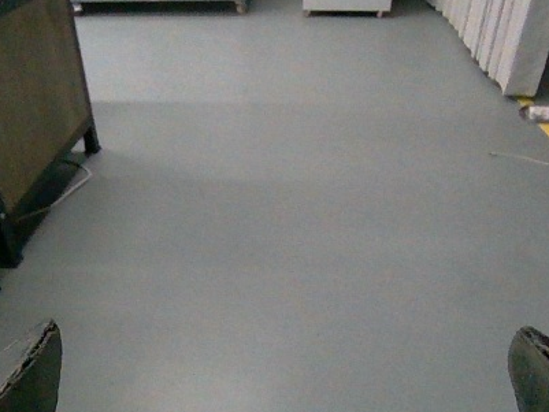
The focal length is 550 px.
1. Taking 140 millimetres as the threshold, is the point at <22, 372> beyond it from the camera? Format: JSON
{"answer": false}
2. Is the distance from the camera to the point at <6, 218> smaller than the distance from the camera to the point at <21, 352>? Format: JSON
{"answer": false}
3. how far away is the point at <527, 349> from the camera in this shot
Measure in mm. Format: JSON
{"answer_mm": 96}
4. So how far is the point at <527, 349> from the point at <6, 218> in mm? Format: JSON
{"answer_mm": 1331}
